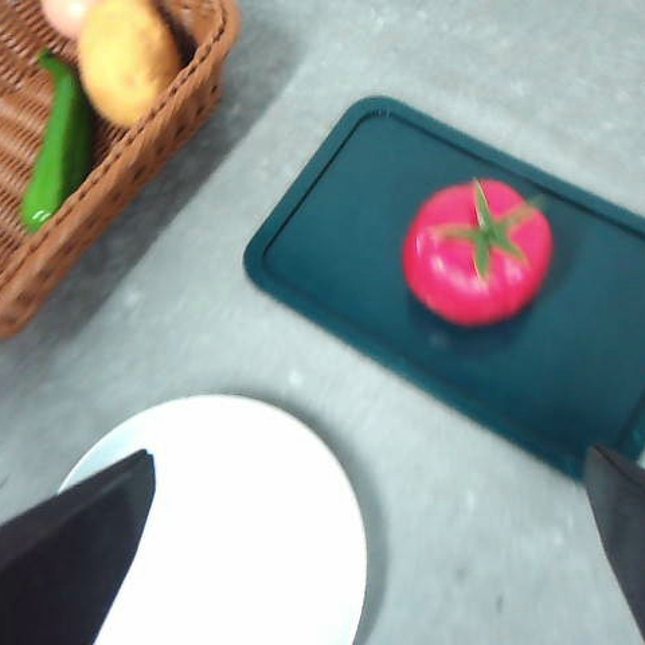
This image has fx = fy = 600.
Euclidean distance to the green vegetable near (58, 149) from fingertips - 14.2 in
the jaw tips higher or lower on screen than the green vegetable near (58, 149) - lower
